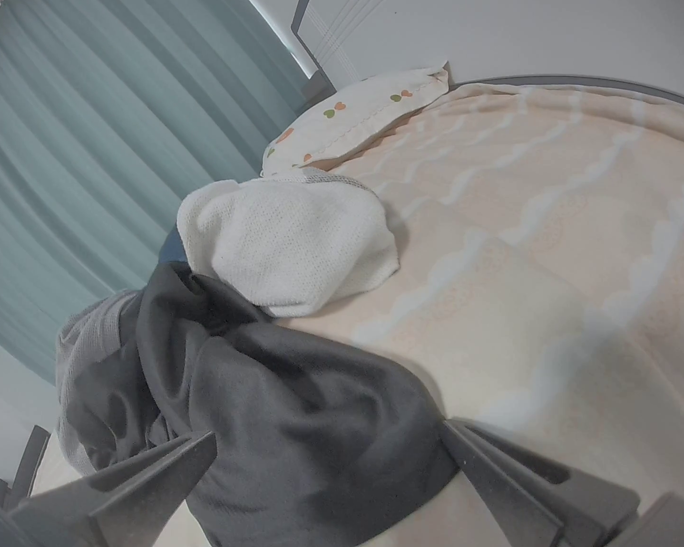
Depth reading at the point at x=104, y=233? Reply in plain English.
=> In this image, the depth of the point at x=104, y=233 is roughly 107.1cm.
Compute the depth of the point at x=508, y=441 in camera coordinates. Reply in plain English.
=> The distance from the camera to the point at x=508, y=441 comes out to 6.5cm.
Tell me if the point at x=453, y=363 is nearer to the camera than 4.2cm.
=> no
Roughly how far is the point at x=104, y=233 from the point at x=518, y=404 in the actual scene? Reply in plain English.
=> Measured point to point, the point at x=104, y=233 and the point at x=518, y=404 are 179.0cm apart.
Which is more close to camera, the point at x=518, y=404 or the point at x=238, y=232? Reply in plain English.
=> Of the point at x=518, y=404 and the point at x=238, y=232, the camera is closer to the point at x=518, y=404.
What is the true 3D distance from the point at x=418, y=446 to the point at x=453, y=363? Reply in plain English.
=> In the real scene, the point at x=418, y=446 and the point at x=453, y=363 are separated by 3.9cm, point to point.
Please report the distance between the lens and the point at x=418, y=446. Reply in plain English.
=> The image puts the point at x=418, y=446 at a depth of 7.7cm.
